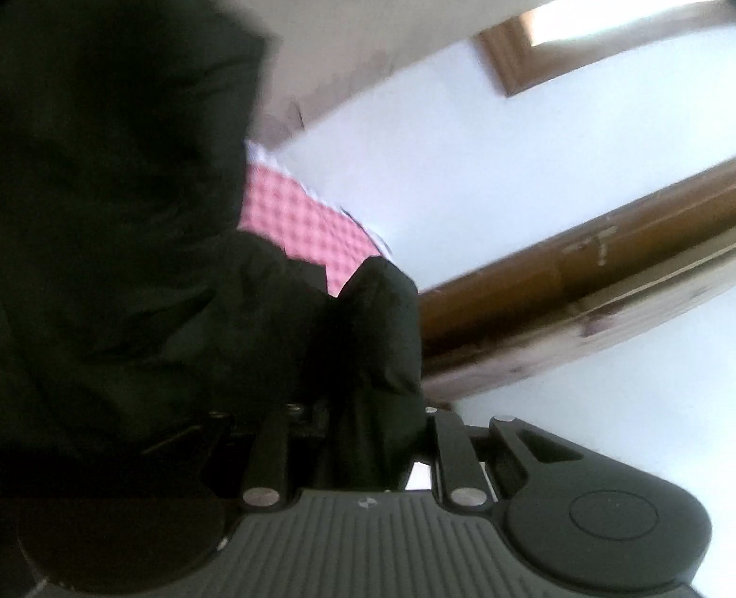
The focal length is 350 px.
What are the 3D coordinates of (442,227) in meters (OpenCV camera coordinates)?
(0.148, -0.144, 0.687)

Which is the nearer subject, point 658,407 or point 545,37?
point 545,37

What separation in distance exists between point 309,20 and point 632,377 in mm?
1714

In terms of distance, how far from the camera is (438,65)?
357mm

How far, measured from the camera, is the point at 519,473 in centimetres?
6.6

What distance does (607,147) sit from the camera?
51.4cm

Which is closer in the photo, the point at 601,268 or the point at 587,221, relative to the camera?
the point at 587,221

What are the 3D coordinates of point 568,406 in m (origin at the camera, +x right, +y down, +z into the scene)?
(0.915, 0.484, 1.374)

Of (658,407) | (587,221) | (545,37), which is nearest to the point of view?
(545,37)

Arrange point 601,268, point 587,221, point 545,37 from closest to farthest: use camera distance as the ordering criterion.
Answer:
point 545,37, point 587,221, point 601,268

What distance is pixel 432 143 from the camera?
0.483 meters

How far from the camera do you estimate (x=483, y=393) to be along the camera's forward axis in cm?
160.3

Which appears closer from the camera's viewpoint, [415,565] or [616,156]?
[415,565]

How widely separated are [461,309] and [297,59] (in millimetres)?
899

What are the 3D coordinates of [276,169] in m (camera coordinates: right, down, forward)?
(-0.129, -0.185, 0.469)

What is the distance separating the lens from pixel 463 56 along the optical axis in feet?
1.136

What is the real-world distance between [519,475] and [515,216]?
714 millimetres

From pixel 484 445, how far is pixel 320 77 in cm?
39.0

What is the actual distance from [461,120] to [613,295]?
989 mm

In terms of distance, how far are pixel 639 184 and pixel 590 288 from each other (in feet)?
1.854

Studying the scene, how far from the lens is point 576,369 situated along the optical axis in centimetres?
139.4

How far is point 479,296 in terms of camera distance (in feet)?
3.370

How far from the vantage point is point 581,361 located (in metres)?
1.389
